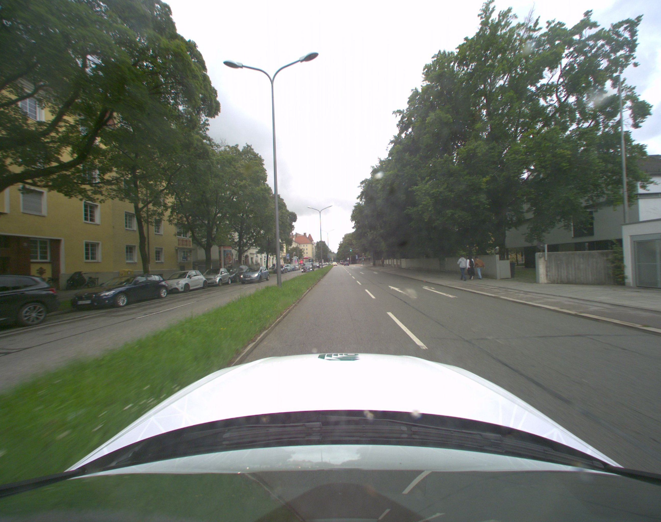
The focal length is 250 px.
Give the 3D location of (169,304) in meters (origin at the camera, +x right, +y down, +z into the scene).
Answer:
(-7.52, 2.01, 11.25)

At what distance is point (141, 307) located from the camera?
10882 mm

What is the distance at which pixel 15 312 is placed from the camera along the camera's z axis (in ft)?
24.0

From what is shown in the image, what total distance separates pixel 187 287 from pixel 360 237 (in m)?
45.1

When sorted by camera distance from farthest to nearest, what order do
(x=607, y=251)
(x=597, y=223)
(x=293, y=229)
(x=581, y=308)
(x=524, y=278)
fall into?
(x=293, y=229) > (x=597, y=223) > (x=524, y=278) > (x=607, y=251) > (x=581, y=308)

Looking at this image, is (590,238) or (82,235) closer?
(82,235)

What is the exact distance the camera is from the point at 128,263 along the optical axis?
23.1 metres

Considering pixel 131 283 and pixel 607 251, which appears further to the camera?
pixel 607 251

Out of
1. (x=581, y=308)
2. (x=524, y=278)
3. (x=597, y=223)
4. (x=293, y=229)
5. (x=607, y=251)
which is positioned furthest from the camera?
(x=293, y=229)

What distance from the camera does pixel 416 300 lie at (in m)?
9.48

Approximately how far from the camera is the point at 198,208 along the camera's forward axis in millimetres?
22177

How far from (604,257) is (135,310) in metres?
22.3

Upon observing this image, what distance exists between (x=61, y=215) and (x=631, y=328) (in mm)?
29042

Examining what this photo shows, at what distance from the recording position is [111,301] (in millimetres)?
10531

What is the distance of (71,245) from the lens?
59.6 ft

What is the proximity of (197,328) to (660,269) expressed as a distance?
698 inches

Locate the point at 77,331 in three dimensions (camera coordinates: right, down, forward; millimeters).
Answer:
(-6985, 1920, 6711)

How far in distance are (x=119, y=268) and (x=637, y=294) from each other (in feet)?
107

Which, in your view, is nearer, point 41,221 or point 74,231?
point 41,221

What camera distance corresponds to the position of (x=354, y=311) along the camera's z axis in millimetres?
7537

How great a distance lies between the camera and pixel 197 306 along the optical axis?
10036 millimetres

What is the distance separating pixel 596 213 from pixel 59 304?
1310 inches

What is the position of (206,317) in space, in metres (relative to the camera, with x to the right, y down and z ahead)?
(-2.60, 1.16, 4.99)
